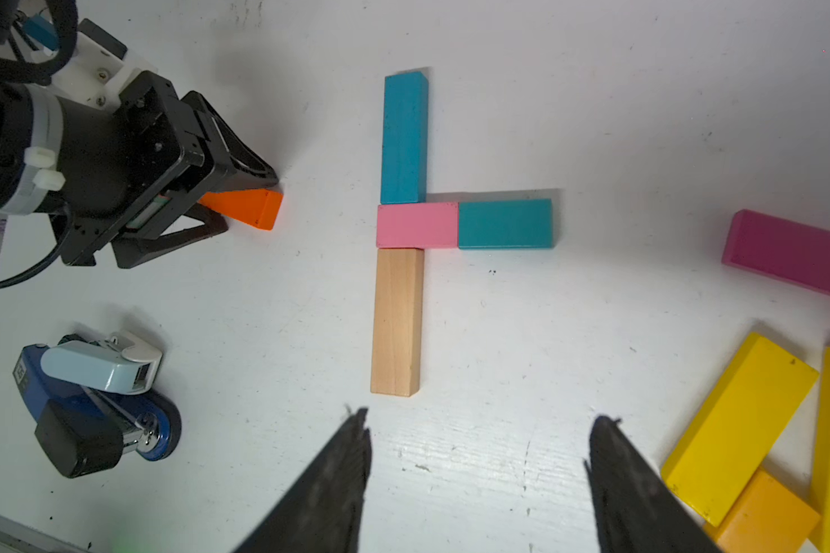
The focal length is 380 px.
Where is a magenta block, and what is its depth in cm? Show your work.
Position in the image: (800, 254)
Edges: (792, 283), (807, 225)
Apparent size = sqrt((807 - 792)^2 + (283 - 225)^2) = 60 px
Actual size: about 2.9 cm
Depth = focal length * actual size / apparent size = 380 * 2.9 / 60 = 18.4 cm
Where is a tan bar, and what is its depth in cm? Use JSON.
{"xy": [396, 320], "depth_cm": 24.9}
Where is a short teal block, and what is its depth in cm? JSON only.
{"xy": [506, 224], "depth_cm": 23.8}
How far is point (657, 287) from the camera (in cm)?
22.3
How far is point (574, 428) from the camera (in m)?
0.225
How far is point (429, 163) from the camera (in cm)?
27.3
